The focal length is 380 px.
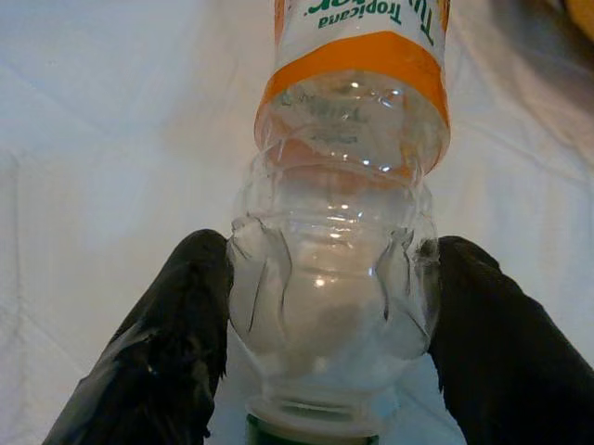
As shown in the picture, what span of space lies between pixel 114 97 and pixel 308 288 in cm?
11.9

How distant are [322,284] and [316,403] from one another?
0.024m

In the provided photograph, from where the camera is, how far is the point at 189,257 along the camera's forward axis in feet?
0.258

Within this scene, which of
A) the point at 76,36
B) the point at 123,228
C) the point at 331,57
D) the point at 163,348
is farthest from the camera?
the point at 76,36

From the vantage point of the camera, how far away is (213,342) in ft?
0.248

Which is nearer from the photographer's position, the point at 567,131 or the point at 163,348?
the point at 163,348

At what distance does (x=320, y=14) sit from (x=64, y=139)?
0.105m

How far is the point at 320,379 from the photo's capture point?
3.01 inches

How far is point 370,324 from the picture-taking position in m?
0.077

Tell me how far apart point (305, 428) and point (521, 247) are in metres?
0.109

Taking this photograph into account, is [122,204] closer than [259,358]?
No

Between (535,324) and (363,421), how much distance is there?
0.039m

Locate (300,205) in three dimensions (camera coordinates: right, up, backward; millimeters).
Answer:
(1, 3, -85)

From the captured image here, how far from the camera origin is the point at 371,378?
7.9 centimetres

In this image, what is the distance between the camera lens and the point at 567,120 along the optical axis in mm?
156

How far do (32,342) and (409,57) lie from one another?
13.8cm

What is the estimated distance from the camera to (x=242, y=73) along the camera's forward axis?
15.7cm

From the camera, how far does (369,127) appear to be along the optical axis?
8.9cm

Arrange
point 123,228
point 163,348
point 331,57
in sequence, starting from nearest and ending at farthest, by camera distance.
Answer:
point 163,348
point 331,57
point 123,228

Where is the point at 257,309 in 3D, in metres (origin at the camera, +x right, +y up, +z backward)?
(-0.009, -0.019, -0.080)

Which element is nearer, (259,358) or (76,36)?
(259,358)

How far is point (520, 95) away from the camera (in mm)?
161

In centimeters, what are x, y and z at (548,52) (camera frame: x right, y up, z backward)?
(10.8, 7.2, -16.2)
